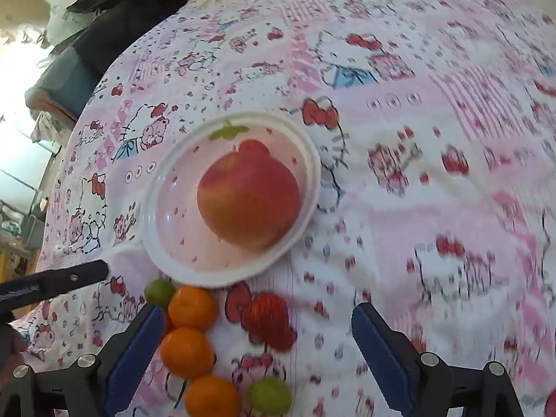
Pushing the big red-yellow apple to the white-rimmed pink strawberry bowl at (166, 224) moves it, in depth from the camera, farther
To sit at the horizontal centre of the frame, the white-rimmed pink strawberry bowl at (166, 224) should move right.
